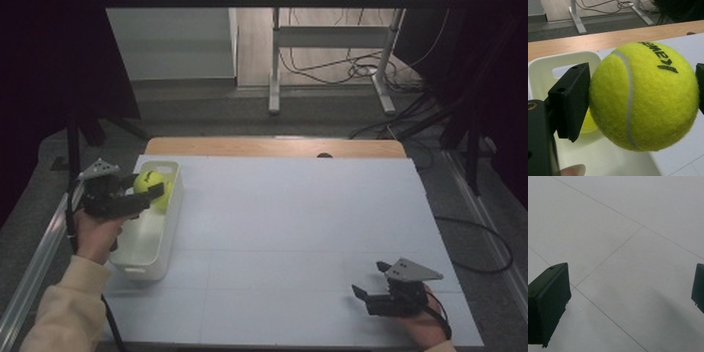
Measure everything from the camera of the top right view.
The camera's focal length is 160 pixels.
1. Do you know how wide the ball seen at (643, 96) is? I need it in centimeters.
5.5
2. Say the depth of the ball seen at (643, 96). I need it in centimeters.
6.5
